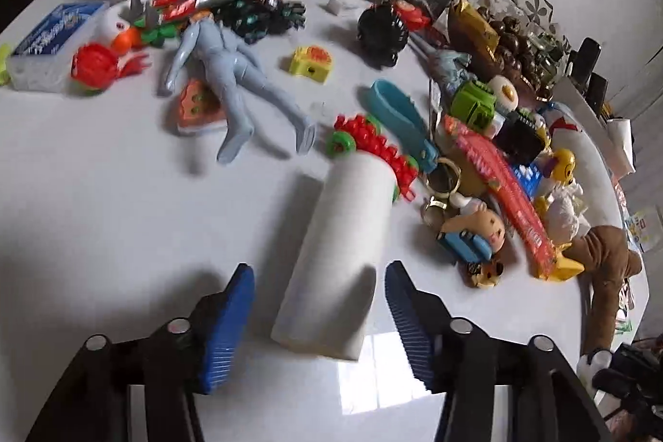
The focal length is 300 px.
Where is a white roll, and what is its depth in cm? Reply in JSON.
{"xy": [328, 297], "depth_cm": 11.5}
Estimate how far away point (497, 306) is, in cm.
18.9
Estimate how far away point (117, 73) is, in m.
0.15
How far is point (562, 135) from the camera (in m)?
0.36
